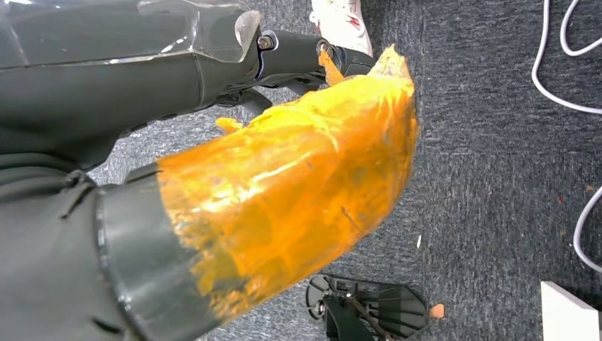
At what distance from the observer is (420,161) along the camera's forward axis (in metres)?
0.615
